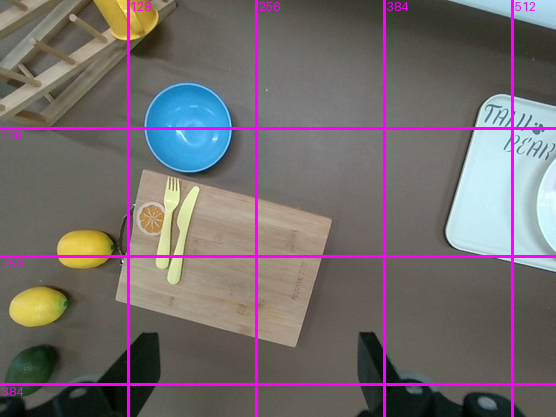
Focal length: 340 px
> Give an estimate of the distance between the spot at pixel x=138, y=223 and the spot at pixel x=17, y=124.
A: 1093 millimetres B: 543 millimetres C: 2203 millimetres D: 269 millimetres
D: 269 millimetres
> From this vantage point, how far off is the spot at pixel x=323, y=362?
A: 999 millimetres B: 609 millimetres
B: 609 millimetres
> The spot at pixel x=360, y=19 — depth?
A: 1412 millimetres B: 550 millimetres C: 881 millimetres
B: 550 millimetres
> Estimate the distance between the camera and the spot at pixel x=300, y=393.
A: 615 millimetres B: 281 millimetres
A: 615 millimetres
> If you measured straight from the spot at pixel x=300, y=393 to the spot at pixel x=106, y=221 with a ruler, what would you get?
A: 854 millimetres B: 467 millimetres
B: 467 millimetres
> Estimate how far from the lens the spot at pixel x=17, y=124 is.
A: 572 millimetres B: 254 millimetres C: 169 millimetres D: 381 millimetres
A: 572 millimetres
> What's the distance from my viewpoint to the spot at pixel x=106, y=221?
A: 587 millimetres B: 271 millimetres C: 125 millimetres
A: 587 millimetres
